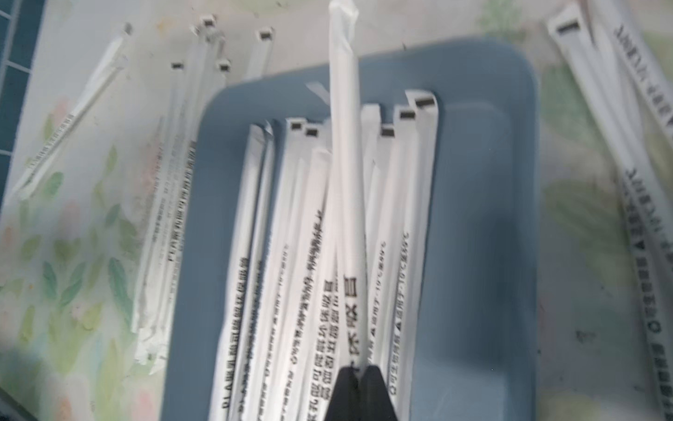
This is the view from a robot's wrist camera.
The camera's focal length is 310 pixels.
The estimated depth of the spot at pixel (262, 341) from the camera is 20.3 centimetres.
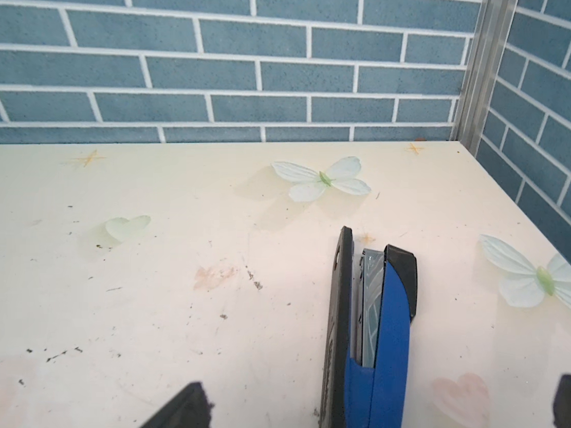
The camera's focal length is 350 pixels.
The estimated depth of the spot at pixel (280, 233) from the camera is 33.6 centimetres.
